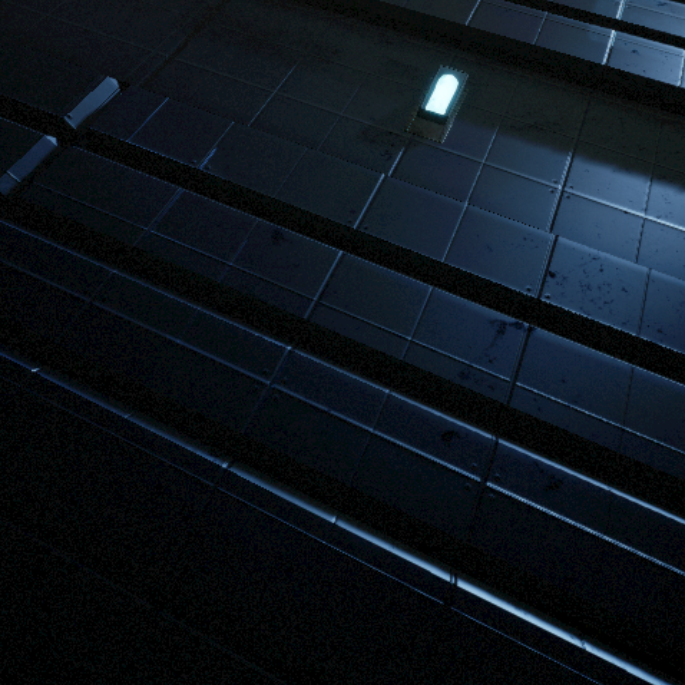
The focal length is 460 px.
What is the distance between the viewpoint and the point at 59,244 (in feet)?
11.5

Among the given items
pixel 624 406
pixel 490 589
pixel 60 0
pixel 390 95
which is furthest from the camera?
pixel 60 0

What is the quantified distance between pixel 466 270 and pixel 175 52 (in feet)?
13.6

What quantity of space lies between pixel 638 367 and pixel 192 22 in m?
5.76

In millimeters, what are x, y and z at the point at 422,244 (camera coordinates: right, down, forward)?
(629, -792, 3773)

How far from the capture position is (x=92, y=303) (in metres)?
3.26

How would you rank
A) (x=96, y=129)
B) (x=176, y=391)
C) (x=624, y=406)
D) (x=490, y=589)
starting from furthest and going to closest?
(x=96, y=129) > (x=624, y=406) > (x=176, y=391) > (x=490, y=589)

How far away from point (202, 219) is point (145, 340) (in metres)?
1.15

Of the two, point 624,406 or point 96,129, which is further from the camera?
point 96,129

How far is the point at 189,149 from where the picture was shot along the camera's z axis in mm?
4025

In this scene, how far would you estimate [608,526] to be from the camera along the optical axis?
2.92m

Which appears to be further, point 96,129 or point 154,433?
point 96,129

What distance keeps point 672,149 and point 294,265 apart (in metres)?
4.09

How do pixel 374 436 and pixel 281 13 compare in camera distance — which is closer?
pixel 374 436

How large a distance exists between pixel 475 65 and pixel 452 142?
130 centimetres

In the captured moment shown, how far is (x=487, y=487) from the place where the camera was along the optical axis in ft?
9.69

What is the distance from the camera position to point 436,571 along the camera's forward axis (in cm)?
273

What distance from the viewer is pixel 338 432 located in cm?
301

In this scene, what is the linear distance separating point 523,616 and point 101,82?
18.3ft

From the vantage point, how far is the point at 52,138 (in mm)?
4026

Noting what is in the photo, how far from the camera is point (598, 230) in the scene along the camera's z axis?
4291 mm

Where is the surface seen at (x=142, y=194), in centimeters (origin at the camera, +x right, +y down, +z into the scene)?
(-170, -125, 375)

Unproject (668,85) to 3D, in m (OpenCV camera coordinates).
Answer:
(3.31, -2.63, 4.99)
